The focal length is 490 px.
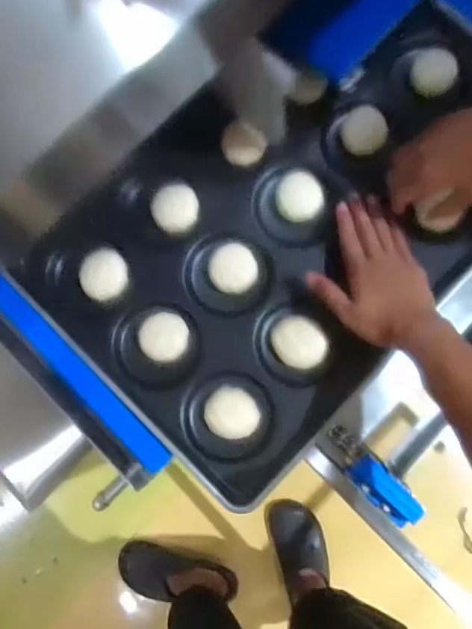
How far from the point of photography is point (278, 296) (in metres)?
0.570

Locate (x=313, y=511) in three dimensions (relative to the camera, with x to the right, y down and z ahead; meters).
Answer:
(0.188, 0.479, 1.188)

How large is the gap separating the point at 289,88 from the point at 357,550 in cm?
106.0

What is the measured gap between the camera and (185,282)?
578 mm

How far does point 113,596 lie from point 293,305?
3.375ft

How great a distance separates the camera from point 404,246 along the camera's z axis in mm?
531

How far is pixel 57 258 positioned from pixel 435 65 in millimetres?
519

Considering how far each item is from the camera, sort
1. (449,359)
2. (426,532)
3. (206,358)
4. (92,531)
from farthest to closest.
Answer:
(92,531)
(426,532)
(206,358)
(449,359)

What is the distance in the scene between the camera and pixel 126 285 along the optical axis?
0.579 meters

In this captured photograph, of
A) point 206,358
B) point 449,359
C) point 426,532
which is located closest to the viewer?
point 449,359

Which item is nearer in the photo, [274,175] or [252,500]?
[252,500]

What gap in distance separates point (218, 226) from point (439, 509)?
2.035 feet

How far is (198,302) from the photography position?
0.572 metres

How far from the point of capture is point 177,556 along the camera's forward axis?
3.973 ft

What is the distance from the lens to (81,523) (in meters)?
1.215

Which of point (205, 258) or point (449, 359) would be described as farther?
point (205, 258)

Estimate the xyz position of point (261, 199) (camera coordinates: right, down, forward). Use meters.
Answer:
(0.030, -0.140, 0.593)

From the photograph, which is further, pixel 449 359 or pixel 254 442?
pixel 254 442

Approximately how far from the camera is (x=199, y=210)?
591 mm

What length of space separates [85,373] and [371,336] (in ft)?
1.003

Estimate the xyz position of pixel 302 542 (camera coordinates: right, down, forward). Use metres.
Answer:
(0.153, 0.529, 1.130)

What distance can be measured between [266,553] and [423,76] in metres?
1.047

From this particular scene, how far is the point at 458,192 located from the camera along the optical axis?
520 mm
